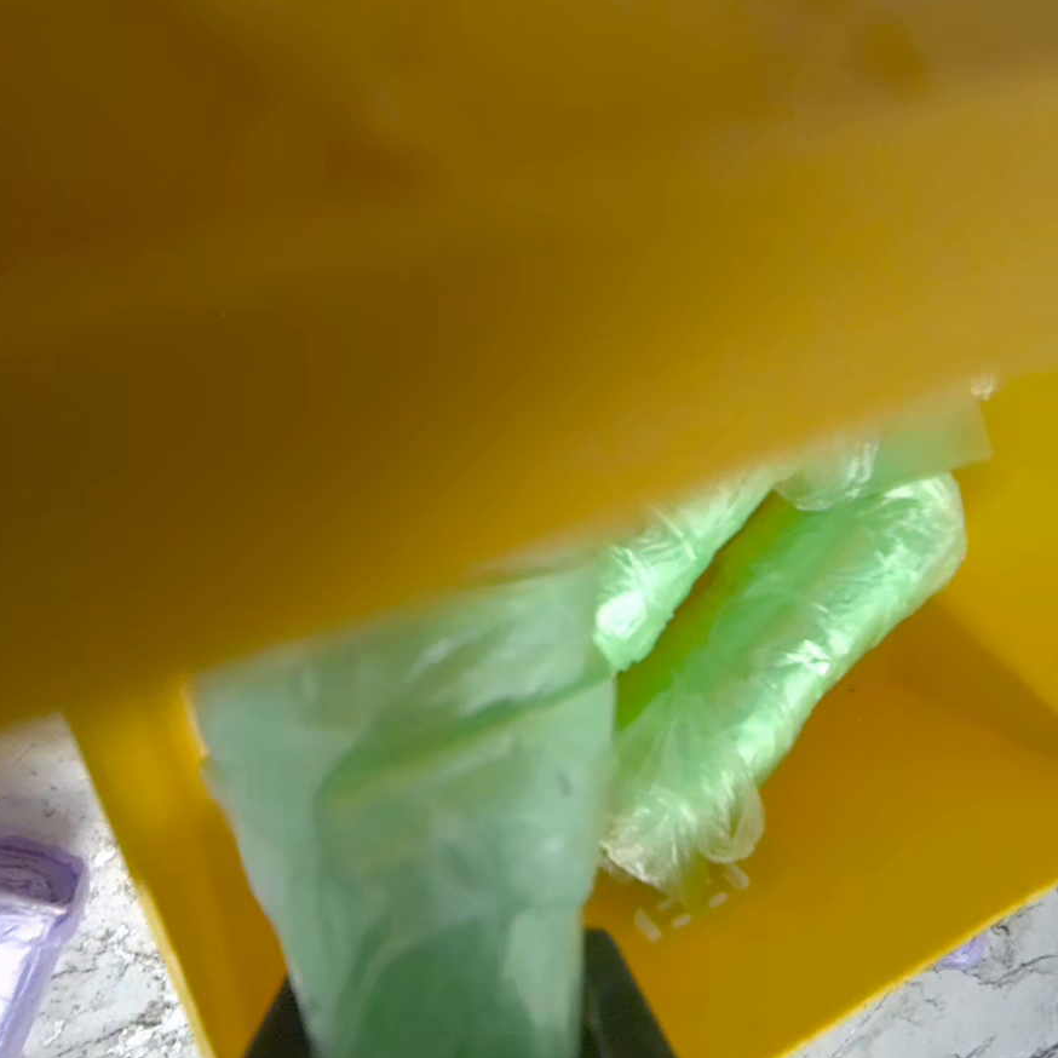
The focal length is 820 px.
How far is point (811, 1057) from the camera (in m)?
0.347
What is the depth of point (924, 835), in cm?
17.3
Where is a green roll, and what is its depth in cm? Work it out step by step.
Position in the image: (821, 578)
Edge pixels: (612, 863), (888, 488)
Apparent size = sqrt((888 - 612)^2 + (863 - 488)^2) = 466 px
True size ≈ 8.9 cm
Depth = focal length * true size / apparent size = 820 * 8.9 / 466 = 15.7 cm
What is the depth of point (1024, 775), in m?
0.182
